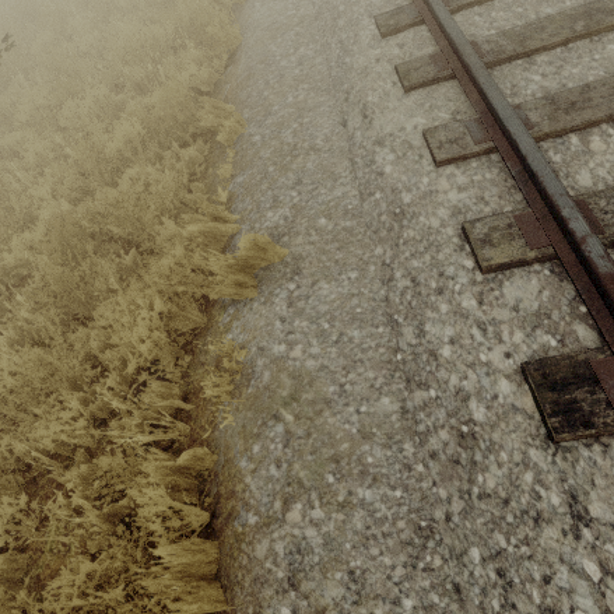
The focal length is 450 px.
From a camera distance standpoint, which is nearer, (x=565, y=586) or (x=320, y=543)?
(x=565, y=586)

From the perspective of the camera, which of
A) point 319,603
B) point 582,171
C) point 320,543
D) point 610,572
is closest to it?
point 610,572

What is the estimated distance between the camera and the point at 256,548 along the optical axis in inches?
92.7

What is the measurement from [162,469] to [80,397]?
1.13 metres

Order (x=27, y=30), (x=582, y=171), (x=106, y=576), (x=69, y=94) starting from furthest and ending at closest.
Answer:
(x=27, y=30), (x=69, y=94), (x=582, y=171), (x=106, y=576)

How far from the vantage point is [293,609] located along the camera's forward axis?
6.97 feet

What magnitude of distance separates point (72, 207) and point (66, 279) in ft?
4.99

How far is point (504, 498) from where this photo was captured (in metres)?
2.10

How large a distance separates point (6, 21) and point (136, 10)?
3.87m

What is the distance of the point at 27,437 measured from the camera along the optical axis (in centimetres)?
358

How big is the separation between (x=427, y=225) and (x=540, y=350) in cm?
111

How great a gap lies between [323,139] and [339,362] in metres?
2.34

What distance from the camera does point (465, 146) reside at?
3398mm

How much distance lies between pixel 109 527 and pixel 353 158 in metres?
3.43

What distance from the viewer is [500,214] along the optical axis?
296 centimetres

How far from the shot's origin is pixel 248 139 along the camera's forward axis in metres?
4.67

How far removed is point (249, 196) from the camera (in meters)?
4.12

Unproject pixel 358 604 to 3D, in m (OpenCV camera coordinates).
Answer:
(0.23, 1.40, 2.07)

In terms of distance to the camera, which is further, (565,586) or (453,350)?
(453,350)

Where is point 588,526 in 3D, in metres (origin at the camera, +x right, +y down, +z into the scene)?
(1.17, 0.93, 1.96)

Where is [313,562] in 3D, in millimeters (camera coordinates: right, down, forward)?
(28, 1292, 2210)

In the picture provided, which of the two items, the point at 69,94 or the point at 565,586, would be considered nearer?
the point at 565,586

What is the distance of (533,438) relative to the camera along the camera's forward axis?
7.22ft
